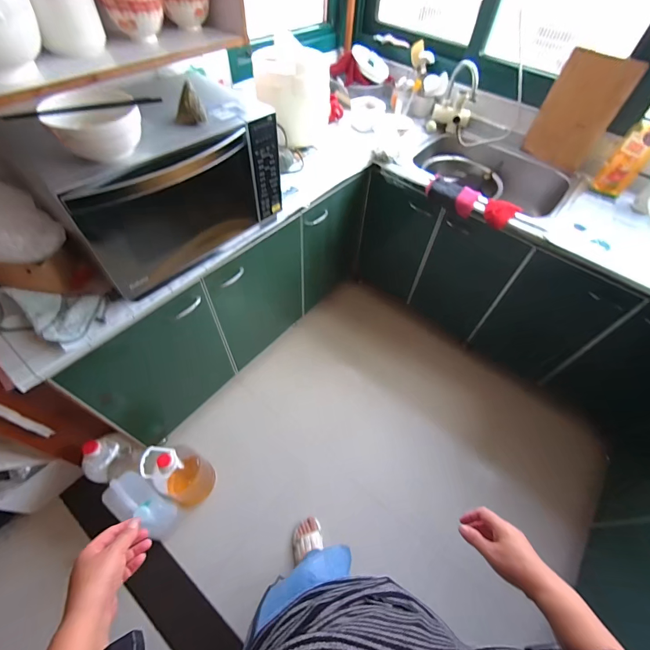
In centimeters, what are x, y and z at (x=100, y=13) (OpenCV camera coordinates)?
(-43.9, -61.2, 66.6)

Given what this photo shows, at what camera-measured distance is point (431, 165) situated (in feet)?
4.629

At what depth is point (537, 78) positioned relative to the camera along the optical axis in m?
1.207

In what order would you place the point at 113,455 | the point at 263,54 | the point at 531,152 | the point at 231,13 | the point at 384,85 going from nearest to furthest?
the point at 231,13 → the point at 113,455 → the point at 263,54 → the point at 531,152 → the point at 384,85

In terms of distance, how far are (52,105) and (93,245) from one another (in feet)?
0.759

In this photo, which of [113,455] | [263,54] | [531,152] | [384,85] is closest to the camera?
[113,455]

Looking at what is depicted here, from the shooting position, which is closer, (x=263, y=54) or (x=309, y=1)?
(x=263, y=54)

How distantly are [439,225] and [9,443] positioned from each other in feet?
5.359

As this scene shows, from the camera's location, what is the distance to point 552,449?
1427 millimetres

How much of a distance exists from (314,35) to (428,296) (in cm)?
127.9

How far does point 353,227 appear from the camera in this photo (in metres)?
1.491

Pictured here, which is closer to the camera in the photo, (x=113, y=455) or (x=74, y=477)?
(x=113, y=455)

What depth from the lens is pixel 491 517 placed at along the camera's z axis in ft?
1.540

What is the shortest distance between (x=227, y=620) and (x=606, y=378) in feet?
5.035

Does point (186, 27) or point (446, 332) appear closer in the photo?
point (186, 27)

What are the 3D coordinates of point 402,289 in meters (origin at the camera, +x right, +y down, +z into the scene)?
(0.390, -0.176, 1.622)

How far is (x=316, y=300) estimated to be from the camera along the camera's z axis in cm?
159.5

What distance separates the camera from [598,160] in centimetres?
119.3

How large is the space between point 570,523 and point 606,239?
1.208 metres

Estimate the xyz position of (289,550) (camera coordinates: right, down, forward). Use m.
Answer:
(-0.122, 0.799, 1.146)

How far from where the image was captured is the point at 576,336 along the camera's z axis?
46.66 inches

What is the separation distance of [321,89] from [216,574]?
1.686 metres

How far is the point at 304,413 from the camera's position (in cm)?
137.9
